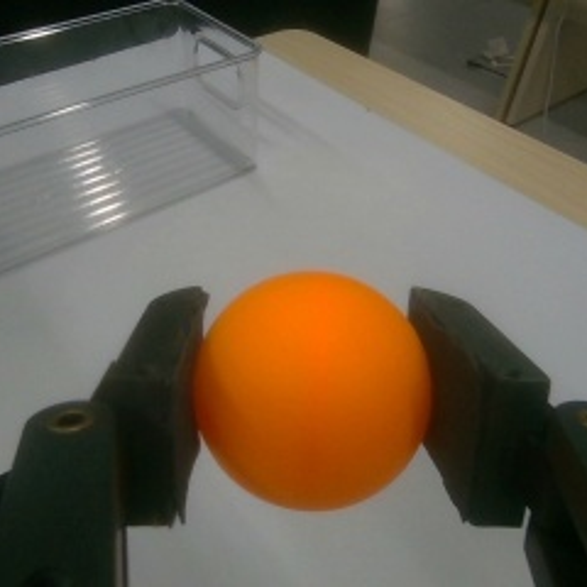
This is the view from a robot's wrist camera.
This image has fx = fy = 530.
Q1. Report the depth value at the orange ball. In inches, please. A rough figure will do. Format: JSON
A1. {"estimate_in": 3}

Q2. is the orange ball over 3 inches wide
Format: JSON
A2. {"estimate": false}

